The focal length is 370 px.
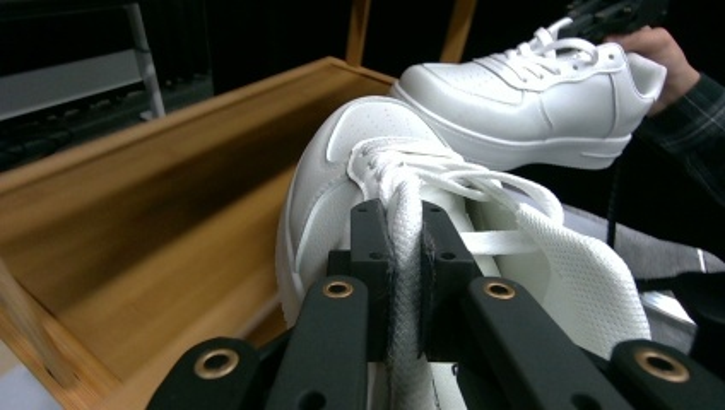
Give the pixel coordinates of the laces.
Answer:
(428, 171)

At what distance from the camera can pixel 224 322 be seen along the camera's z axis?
0.675 feet

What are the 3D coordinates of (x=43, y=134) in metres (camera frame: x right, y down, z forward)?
(-1.557, -0.345, 1.801)

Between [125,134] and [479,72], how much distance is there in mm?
308

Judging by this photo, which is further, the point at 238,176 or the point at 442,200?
the point at 238,176

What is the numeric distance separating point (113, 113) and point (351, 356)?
2.464 m

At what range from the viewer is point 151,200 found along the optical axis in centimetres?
27.3

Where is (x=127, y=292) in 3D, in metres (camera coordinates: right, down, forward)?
(-0.135, 0.051, 0.212)

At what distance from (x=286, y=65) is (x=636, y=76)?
161.5cm

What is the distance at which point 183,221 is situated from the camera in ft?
0.859

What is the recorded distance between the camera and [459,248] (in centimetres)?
8.6

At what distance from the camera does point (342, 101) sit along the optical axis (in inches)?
17.47

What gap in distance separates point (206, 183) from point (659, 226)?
5.778 ft

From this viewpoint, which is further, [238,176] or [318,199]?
[238,176]

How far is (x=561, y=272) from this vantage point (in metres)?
0.099

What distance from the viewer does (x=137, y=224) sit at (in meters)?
0.254

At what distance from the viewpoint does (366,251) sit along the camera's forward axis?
0.277 feet
